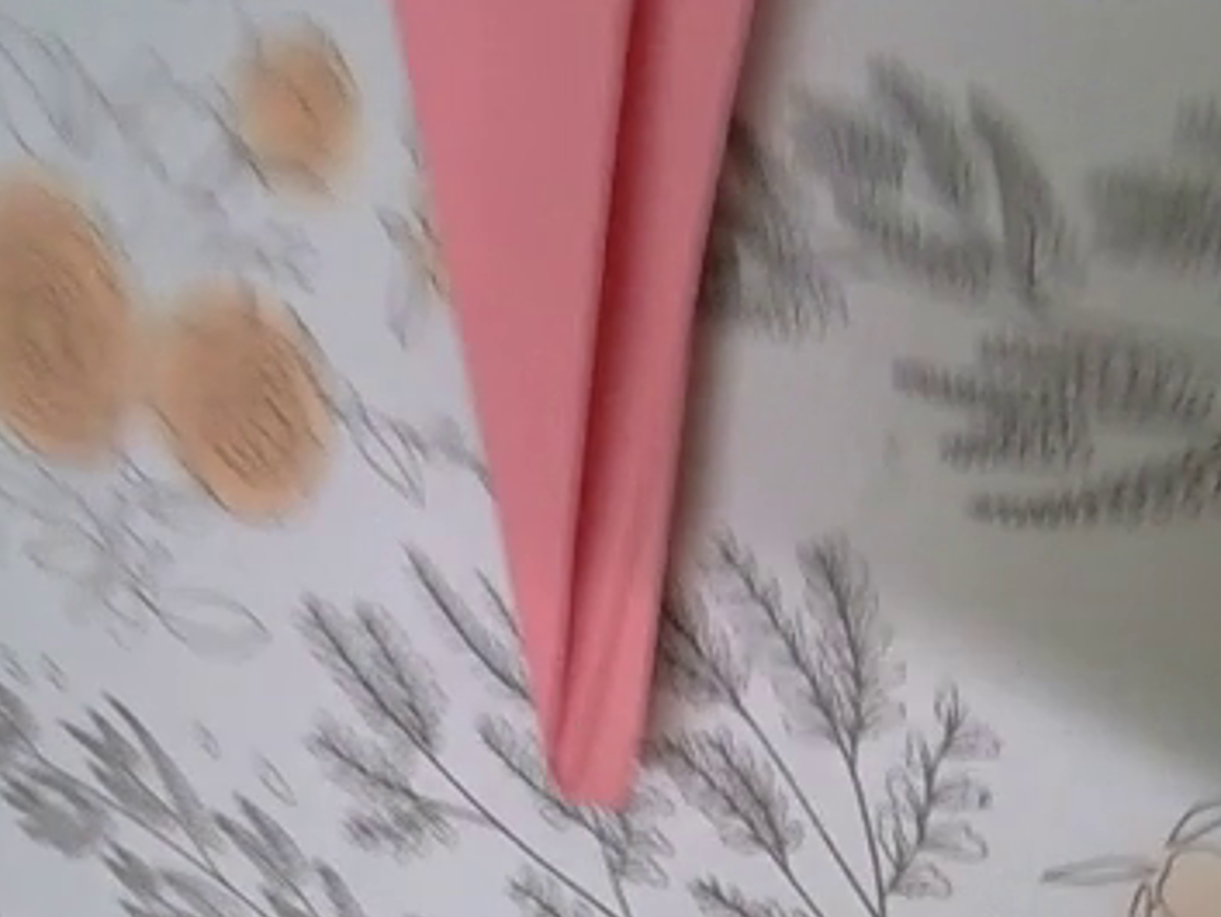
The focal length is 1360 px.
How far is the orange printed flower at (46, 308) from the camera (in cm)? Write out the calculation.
True size ≈ 3.9 cm
Endpoints: (46, 181), (46, 451)
Size in the image = 451 - 181 = 270 px
Distance = focal length × true size / size in the image = 1360 × 3.9 / 270 = 19.6 cm
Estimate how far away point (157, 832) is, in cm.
20.8
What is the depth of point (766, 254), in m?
0.130
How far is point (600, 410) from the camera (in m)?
0.140
